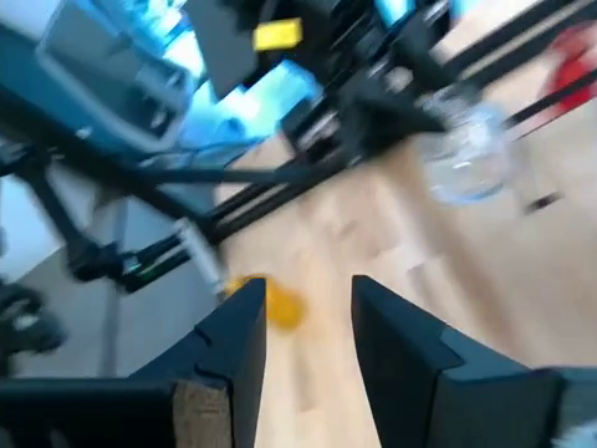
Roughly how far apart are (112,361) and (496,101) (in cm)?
224.7

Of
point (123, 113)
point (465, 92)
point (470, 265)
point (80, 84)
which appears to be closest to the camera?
point (465, 92)

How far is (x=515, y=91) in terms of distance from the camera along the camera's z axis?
1.974 feet

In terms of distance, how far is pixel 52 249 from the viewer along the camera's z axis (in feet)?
10.349

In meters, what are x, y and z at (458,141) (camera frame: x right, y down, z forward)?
(0.111, -0.058, 0.289)

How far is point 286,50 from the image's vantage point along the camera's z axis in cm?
34.6

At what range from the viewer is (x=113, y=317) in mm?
2339

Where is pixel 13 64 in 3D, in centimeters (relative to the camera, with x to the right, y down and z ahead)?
(-195.9, -109.8, 262.2)

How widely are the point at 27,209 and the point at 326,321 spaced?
304.2cm

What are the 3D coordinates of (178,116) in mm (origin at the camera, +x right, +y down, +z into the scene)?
(-566, -507, 1866)

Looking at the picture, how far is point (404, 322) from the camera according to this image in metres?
0.078

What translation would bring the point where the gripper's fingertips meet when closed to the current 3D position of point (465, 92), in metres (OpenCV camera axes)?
(0.115, -0.112, 0.185)

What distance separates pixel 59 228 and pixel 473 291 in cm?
73.8

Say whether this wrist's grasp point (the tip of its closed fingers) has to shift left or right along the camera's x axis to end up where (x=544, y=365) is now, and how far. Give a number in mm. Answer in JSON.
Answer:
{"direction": "right", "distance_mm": 255}

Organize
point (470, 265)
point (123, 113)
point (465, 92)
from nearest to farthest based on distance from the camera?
point (465, 92) < point (470, 265) < point (123, 113)

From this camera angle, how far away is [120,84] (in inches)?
66.58

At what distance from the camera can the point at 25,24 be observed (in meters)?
2.761

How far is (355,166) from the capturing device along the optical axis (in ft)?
2.314

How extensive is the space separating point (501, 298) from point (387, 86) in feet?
1.011

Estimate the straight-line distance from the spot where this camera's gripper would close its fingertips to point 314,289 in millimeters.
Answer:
535

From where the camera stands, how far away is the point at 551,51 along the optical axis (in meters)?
0.597

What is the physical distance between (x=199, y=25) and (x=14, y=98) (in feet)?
2.587

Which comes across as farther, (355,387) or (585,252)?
(355,387)

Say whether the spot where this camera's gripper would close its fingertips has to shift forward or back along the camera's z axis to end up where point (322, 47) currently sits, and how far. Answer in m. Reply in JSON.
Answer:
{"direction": "forward", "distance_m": 0.223}

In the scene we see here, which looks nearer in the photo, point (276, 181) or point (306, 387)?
point (306, 387)

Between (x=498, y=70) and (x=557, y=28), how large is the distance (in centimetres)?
9.0

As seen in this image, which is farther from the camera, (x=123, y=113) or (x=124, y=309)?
(x=124, y=309)
